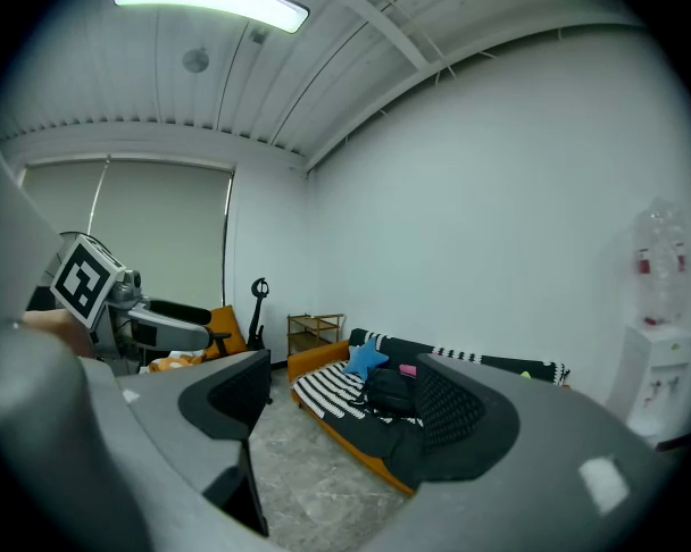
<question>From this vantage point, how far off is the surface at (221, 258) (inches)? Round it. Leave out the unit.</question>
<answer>64</answer>
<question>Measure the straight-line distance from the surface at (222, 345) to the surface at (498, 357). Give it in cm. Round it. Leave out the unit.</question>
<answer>178</answer>
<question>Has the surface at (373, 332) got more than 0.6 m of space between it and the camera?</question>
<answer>yep</answer>
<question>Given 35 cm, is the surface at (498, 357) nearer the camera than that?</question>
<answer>nope</answer>
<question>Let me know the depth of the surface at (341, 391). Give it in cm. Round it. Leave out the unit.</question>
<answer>98</answer>
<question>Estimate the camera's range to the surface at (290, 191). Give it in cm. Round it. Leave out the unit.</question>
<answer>201</answer>
